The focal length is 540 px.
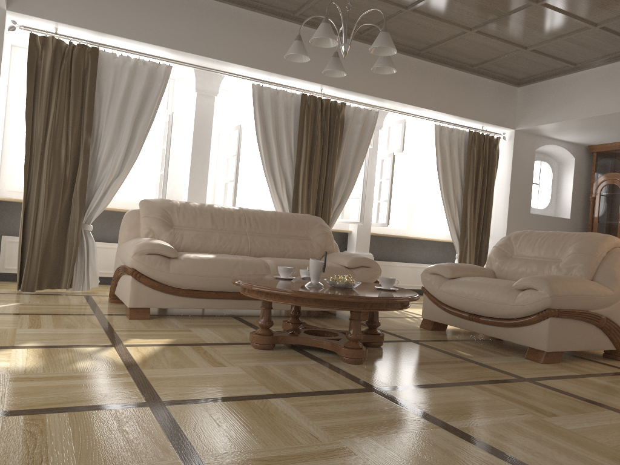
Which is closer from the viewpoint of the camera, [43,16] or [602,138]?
[43,16]

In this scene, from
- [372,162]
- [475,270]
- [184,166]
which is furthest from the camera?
[372,162]

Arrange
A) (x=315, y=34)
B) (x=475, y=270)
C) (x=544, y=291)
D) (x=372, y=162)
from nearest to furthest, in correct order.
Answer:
(x=315, y=34)
(x=544, y=291)
(x=475, y=270)
(x=372, y=162)

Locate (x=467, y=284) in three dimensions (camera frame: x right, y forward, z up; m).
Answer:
(1.19, 4.05, -0.40)

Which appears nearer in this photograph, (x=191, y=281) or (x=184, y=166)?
(x=191, y=281)

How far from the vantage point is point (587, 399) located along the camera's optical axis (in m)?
2.65

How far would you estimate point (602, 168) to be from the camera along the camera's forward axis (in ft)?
24.4

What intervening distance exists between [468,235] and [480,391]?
4.34m

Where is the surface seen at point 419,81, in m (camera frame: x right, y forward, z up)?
(1.29, 6.28, 1.77)

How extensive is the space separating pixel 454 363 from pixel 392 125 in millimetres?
4204

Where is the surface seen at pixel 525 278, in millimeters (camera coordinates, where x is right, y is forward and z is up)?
(1454, 3627, -309)

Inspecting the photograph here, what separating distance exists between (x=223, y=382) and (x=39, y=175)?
3167 mm

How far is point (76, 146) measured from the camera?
15.7ft

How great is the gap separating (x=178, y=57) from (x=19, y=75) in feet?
5.22

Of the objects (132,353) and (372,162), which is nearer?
(132,353)

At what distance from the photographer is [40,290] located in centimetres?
474

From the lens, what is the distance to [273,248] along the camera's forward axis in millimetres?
4745

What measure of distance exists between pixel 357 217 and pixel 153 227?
2.95m

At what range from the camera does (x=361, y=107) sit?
6.53m

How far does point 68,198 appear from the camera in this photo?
4777 millimetres

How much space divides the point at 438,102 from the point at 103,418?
554cm

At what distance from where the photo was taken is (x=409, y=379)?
2739 millimetres

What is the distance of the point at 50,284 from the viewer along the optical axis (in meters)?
4.75
